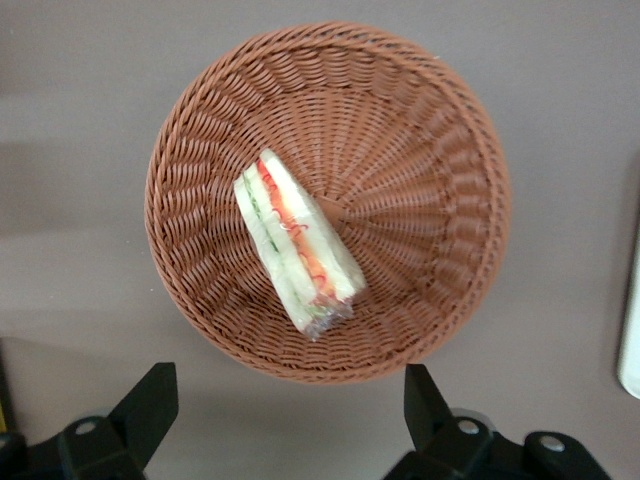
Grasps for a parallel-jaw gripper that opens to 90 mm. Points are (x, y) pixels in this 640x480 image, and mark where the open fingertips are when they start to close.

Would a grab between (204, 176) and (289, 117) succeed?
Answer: No

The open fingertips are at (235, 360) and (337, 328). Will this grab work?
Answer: No

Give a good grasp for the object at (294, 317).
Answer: [[257, 300], [359, 237]]

